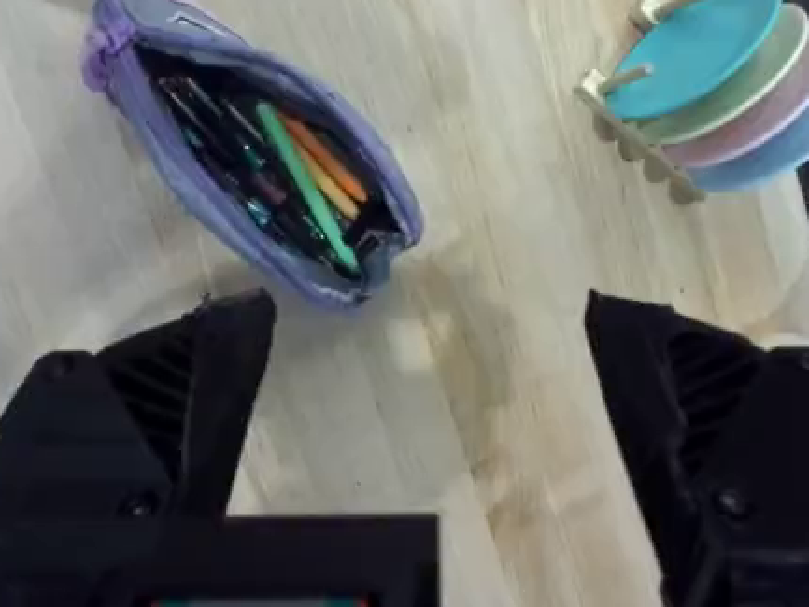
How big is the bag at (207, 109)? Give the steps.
Physical size ≈ 19.6 cm
Endpoints: (94, 19), (393, 258)
Size in pixels = √((393 − 94)² + (258 − 19)²) = 383 px
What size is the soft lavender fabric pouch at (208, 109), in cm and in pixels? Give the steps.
Physical size ≈ 19.8 cm
Endpoints: (93, 16), (392, 259)
Size in pixels = √((392 − 93)² + (259 − 16)²) = 385 px
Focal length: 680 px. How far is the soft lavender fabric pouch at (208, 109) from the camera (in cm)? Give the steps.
Distance from the camera = focal length × physical size / size in pixels = 680 × 19.8 / 385 = 35.0 cm
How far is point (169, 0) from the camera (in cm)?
37.1
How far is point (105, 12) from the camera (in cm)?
33.3
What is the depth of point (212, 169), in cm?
37.1
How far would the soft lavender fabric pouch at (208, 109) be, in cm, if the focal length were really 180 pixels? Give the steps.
Distance from the camera = focal length × physical size / size in pixels = 180 × 19.8 / 385 = 9.3 cm
